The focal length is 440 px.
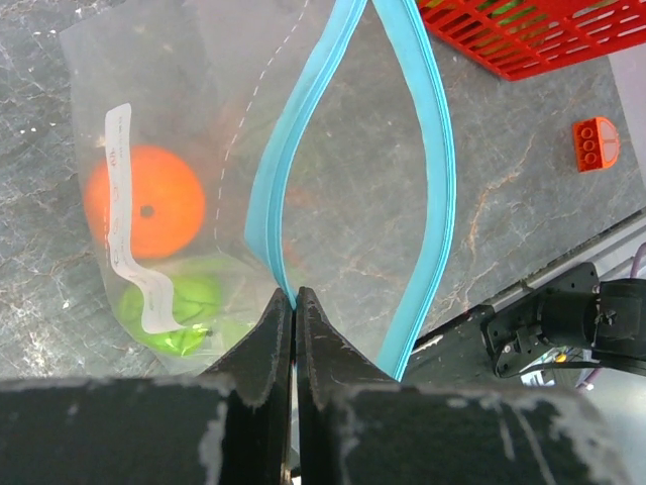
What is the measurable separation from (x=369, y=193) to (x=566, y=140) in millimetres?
310

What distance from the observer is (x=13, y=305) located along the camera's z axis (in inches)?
11.82

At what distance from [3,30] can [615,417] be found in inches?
30.72

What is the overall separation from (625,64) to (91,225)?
0.72 meters

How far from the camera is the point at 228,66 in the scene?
1.211 feet

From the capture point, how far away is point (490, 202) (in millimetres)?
509

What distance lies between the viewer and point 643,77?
0.63m

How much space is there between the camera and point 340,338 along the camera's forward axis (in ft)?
0.33

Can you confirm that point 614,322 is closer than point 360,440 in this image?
No

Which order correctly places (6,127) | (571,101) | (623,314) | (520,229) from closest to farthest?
(6,127) < (623,314) < (520,229) < (571,101)

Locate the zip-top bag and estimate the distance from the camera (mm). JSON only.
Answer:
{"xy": [170, 91], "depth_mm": 349}

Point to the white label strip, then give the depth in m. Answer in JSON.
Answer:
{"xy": [120, 163], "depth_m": 0.324}

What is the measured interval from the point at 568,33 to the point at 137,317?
45.8cm

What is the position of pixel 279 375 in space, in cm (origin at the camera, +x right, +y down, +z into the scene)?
(-0.8, 2.5, 8.2)

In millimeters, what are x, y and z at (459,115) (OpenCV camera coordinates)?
(152, -142, 496)

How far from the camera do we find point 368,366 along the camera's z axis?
3.37 inches

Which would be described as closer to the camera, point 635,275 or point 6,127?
point 6,127

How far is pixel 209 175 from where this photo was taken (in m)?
0.35

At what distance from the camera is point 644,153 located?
2.164ft
